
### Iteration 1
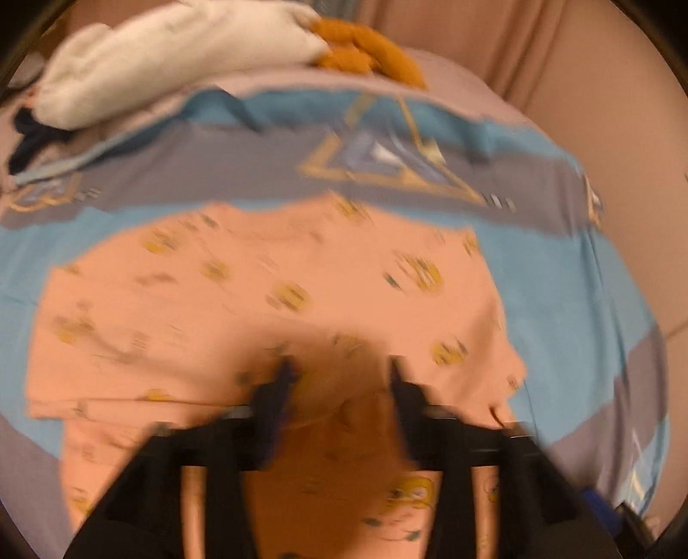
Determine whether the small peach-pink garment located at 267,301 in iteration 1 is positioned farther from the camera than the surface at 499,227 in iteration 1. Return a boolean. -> false

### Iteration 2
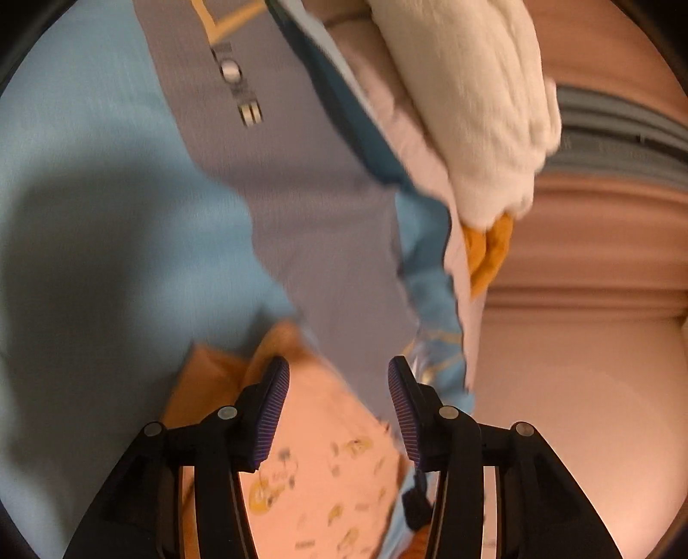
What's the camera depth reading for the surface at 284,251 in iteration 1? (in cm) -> 20.8 centimetres
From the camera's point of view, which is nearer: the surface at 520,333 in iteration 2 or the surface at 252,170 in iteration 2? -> the surface at 252,170 in iteration 2

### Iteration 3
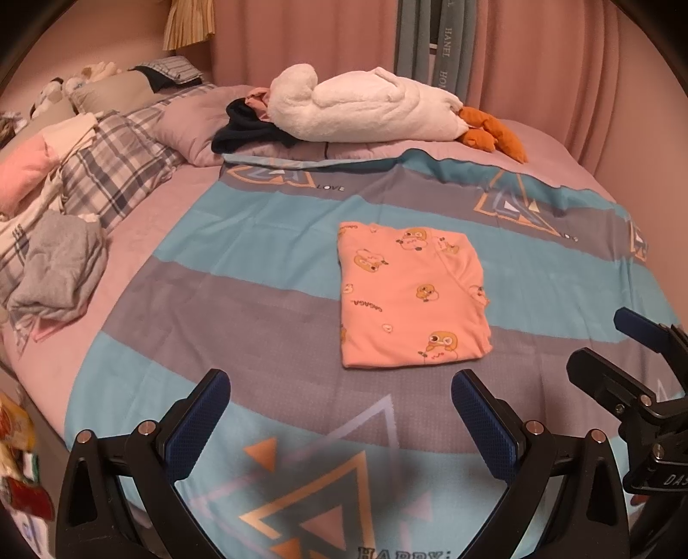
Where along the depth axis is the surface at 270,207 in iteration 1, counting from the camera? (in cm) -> 23.4 centimetres
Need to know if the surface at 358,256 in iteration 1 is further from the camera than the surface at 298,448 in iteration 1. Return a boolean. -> true
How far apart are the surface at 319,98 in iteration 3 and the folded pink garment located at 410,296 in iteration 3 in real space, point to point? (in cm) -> 49.1 centimetres
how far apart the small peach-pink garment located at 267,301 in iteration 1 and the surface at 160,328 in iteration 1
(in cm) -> 8.2 centimetres
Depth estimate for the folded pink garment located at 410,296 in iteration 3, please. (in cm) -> 30.1 centimetres
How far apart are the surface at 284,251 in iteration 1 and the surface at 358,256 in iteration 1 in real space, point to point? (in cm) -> 6.0 centimetres
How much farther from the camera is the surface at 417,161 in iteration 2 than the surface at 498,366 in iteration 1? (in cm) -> 5.9 centimetres
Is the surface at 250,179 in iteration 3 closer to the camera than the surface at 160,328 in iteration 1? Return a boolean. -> false
